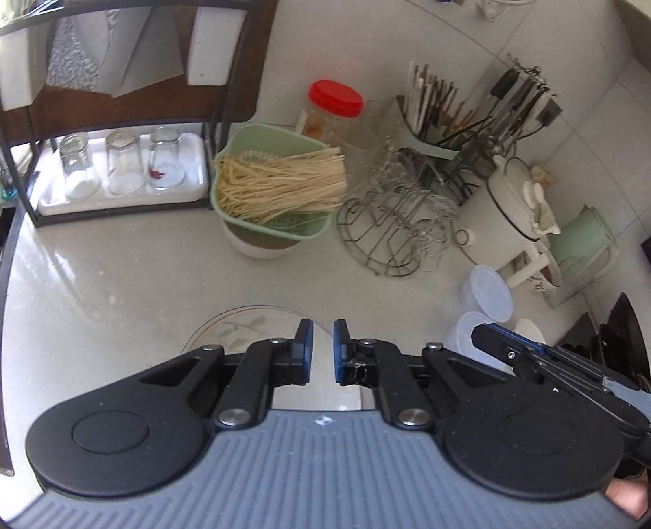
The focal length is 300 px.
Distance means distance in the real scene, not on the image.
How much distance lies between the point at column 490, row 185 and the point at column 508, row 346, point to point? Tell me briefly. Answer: Roughly 46.5 cm in a straight line.
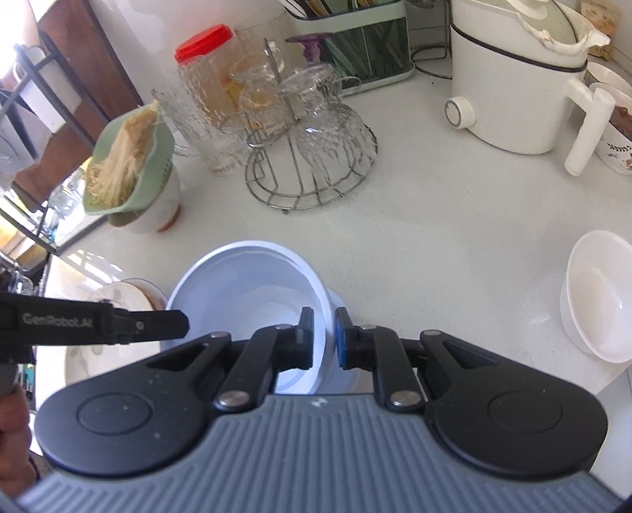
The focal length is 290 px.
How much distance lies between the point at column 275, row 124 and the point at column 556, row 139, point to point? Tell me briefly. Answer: Roughly 36.0 cm in a straight line.
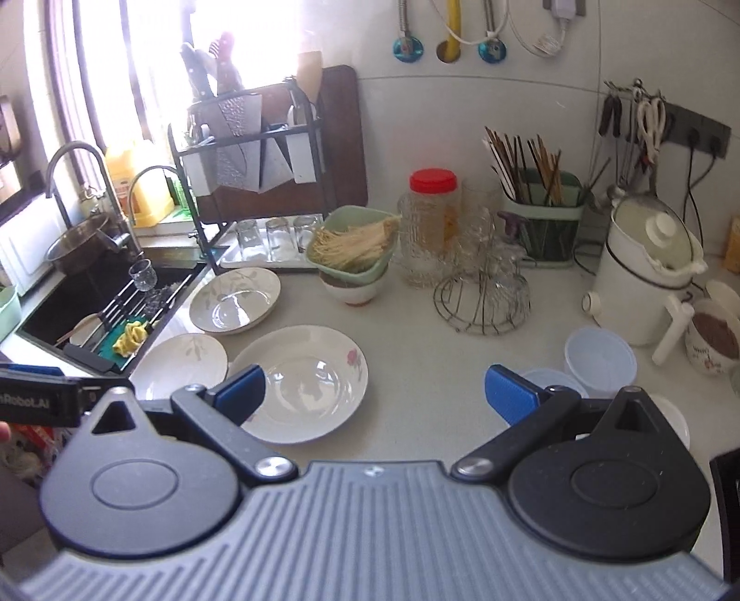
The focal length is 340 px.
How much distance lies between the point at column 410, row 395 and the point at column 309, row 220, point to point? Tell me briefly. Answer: Roughly 42.0 cm in a straight line.
